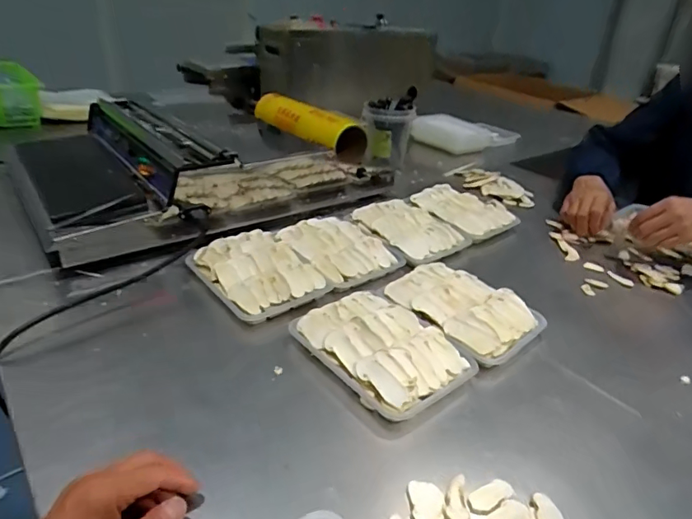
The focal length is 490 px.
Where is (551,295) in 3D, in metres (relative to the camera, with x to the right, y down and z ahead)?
(0.286, 0.050, 0.684)

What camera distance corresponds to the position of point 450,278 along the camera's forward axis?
2.114 ft

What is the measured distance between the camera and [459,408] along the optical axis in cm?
49.0

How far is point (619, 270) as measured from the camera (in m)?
0.76

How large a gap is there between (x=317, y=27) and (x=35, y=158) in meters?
0.73

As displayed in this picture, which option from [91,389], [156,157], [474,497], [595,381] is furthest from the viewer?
[156,157]

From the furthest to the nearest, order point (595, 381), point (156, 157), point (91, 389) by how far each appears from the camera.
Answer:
point (156, 157)
point (595, 381)
point (91, 389)

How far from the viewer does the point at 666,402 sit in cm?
52.5

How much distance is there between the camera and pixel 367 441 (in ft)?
1.47

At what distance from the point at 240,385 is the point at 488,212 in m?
0.55

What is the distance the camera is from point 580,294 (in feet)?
2.29

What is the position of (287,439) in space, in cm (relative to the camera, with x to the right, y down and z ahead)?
(-5.4, 16.5, 44.9)

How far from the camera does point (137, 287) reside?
0.62m

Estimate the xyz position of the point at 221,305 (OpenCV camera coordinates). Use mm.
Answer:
(-154, 56, 607)

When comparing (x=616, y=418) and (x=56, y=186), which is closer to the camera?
(x=616, y=418)

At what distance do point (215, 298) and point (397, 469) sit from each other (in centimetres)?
31.0

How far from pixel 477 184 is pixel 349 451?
0.74 metres

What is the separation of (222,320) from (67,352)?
16.6 cm

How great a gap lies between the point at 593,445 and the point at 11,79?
1.39 m

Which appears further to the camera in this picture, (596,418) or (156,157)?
(156,157)

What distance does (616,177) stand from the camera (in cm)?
104.1

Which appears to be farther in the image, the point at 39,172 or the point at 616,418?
the point at 39,172

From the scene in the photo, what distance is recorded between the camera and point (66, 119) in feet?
3.83
